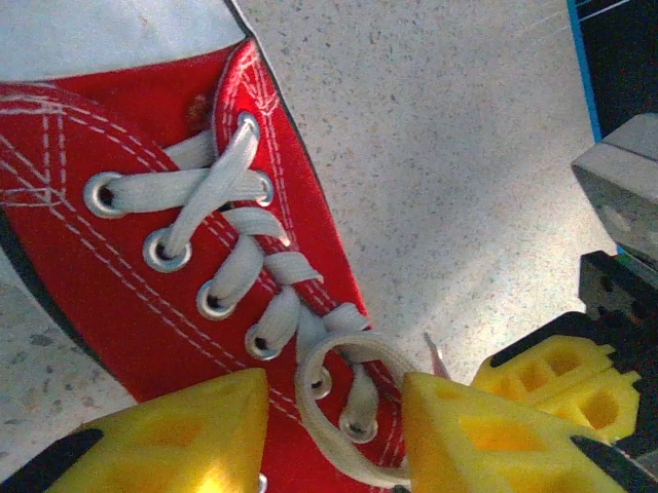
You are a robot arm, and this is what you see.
**For this frame, decide whether the end effector is aligned with the eyelet seen at (97, 204) to within 3.9 cm. Format: JSON**
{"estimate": false}

**how far ahead along the gripper direction is the eyelet seen at (97, 204)
Report lengths in cm. Format: JSON**
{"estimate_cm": 0.7}

**Calculate the tool-frame translation, excluding approach, that aligns the gripper with the red canvas shoe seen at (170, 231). Report lengths in cm. Format: JSON Count right and up as positive.**
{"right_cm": -3.6, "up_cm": 3.7}

**Given the gripper's current pointing direction, how far ahead of the fingertips is the red canvas shoe in cm? Format: JSON**
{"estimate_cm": 1.0}

